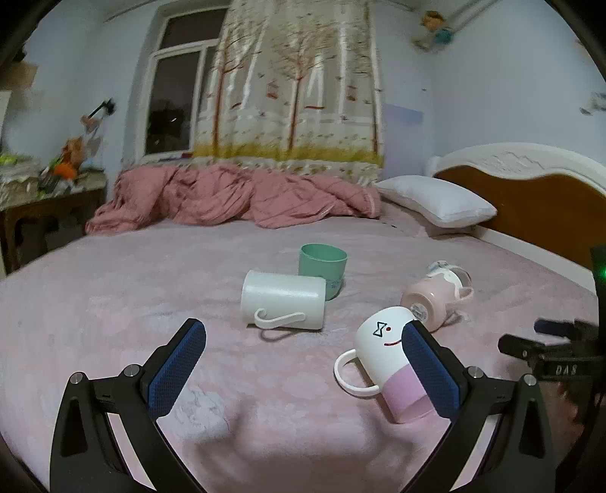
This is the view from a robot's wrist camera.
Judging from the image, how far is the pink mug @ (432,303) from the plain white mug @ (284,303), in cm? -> Approx. 21.2 cm
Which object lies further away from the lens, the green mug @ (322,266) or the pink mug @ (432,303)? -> The green mug
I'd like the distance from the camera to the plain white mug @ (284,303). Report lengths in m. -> Approx. 0.299 m
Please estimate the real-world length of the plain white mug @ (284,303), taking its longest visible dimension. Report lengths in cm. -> Approx. 11.2 cm
